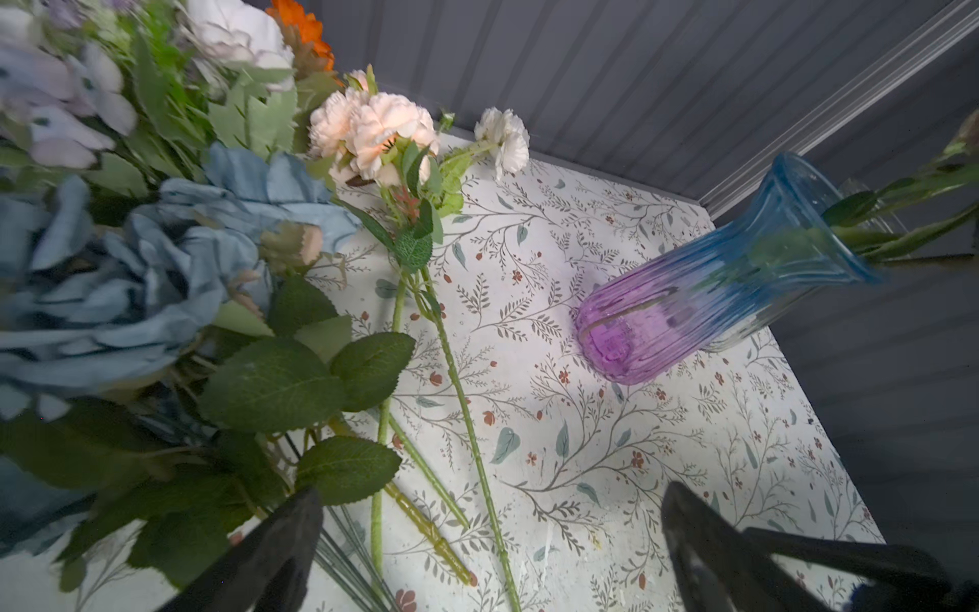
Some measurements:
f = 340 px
Q: Along the image's horizontal, which way should someone push the white flower seen at x=236, y=34 to move it toward the purple-blue vase, left or right?
A: right
Q: Using only one horizontal arrow key, which one, left or right, walks a crosshair from the purple-blue vase onto the white flower seen at x=236, y=34?
A: left
Q: Which of the white flower seen at x=236, y=34 or the purple-blue vase leaves more empty space between itself and the bottom of the image?
A: the white flower
